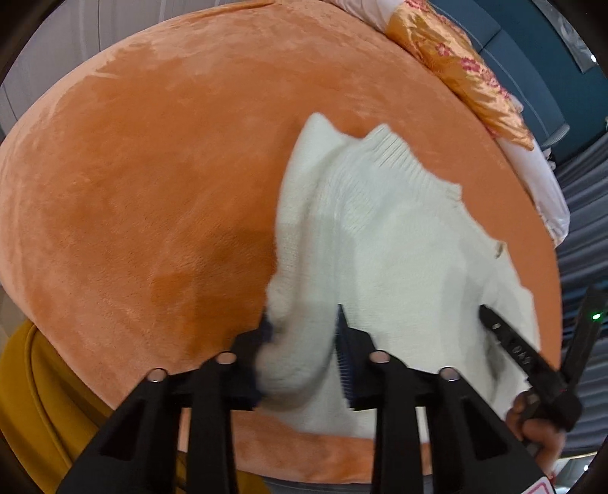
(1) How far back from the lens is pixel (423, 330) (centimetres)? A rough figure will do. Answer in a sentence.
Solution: That's 17 centimetres.
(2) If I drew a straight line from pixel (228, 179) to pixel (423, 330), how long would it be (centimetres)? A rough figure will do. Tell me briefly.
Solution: Somewhere around 19 centimetres.
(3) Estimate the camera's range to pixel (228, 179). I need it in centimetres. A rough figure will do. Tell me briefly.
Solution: Estimated at 15 centimetres.
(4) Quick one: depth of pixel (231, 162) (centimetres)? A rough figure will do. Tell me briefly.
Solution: About 16 centimetres from the camera.
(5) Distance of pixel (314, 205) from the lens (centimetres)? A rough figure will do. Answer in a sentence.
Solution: The camera is 13 centimetres from pixel (314, 205).
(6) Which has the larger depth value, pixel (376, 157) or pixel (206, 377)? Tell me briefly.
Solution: pixel (376, 157)
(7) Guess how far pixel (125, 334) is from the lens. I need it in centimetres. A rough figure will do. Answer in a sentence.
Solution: Pixel (125, 334) sits about 10 centimetres away.
